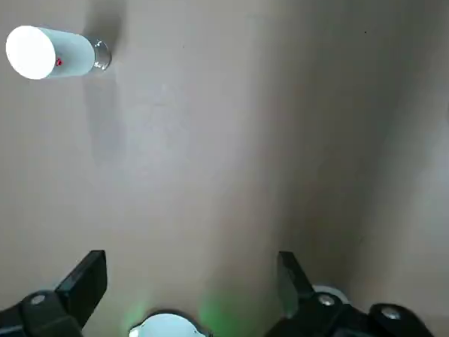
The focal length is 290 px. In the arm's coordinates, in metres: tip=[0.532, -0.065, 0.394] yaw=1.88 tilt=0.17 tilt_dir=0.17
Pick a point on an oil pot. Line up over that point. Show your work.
Oil pot: pixel (52, 51)
Where the gripper would land: (214, 124)
Offset right in the picture ≈ -0.182 m
Offset up in the picture ≈ 0.118 m
Picture right, in the arm's axes = (cos(yaw), sin(yaw)) = (cos(1.88), sin(1.88)) = (-0.304, 0.953)
Picture up, in the arm's axes = (-sin(yaw), cos(yaw)) = (-0.953, -0.304)
Move = offset right * picture right + offset up * picture up = -0.182 * (-0.304, 0.953) + 0.118 * (-0.953, -0.304) = (-0.057, -0.209) m
Target = tip + move = (0.532, -0.065) + (-0.057, -0.209) = (0.475, -0.274) m
Length of the move = sqrt((-0.057)^2 + (-0.209)^2) = 0.217 m
Lined up before the move (within 0.02 m)? 0.217 >= 0.02, so no
